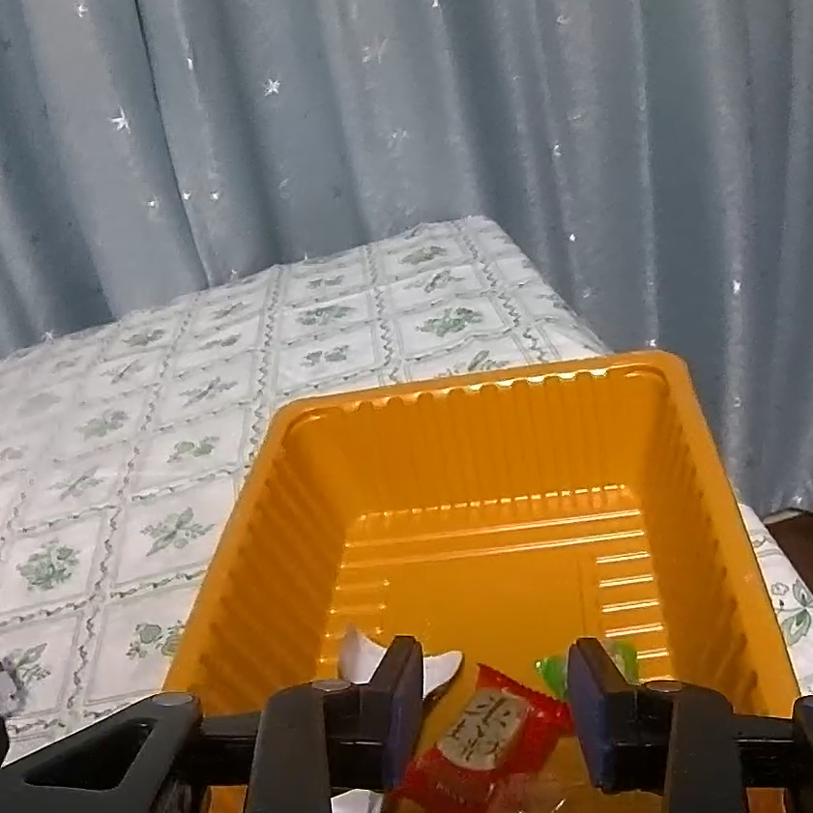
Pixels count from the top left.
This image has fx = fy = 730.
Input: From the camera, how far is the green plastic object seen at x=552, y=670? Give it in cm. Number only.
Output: 29.1
